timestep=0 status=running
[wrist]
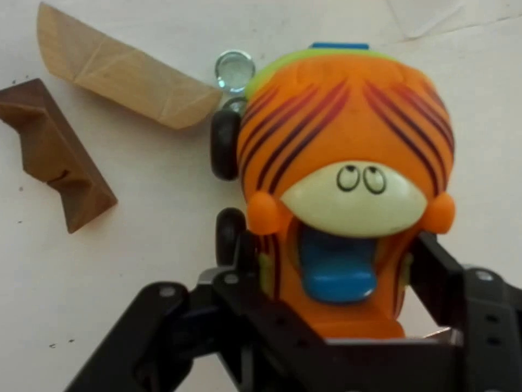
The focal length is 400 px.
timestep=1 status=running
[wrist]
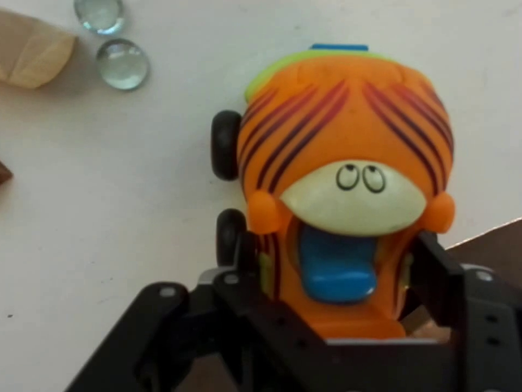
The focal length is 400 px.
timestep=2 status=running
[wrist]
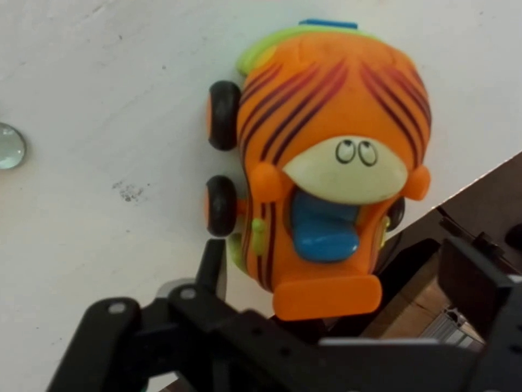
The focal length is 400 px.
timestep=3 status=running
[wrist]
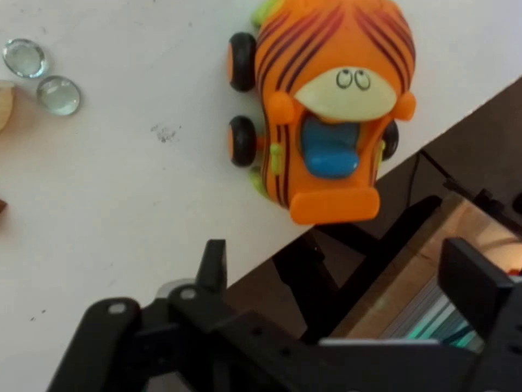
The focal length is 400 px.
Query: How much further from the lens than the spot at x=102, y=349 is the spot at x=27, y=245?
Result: 150 millimeters
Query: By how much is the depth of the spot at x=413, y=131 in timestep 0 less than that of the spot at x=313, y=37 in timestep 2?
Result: 26 millimeters
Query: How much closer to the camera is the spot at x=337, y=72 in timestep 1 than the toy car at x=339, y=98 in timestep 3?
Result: 43 millimeters
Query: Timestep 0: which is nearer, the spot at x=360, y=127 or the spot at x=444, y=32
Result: The spot at x=360, y=127
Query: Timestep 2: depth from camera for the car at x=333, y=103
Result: 141 millimeters
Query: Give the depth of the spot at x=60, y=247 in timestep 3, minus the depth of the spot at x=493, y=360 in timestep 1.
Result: 165 millimeters
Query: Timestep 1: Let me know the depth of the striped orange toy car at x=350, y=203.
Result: 123 millimeters
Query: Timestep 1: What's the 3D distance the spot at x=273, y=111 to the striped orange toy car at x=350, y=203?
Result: 40 millimeters
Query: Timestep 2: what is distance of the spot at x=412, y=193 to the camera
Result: 162 millimeters
